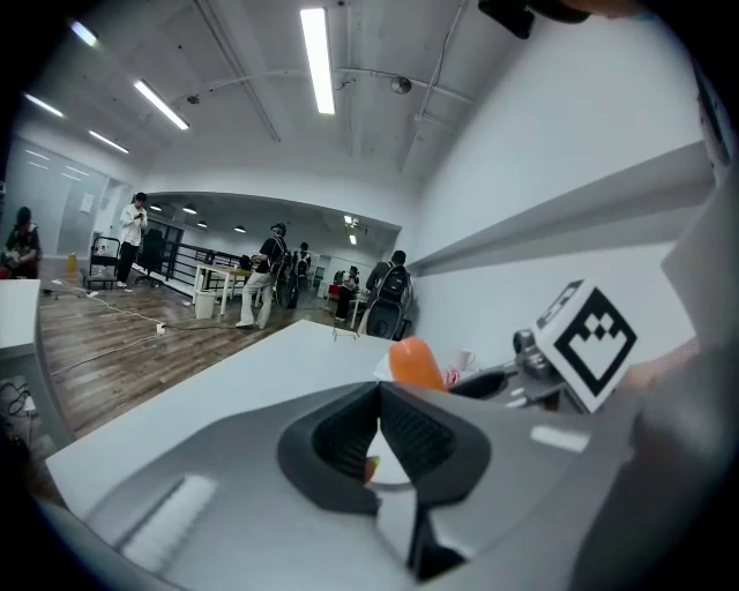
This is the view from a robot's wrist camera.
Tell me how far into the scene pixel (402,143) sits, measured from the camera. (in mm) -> 2147 millimetres
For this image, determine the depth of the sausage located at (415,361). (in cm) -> 15.6 centimetres
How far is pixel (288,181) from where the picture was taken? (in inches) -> 97.1 inches
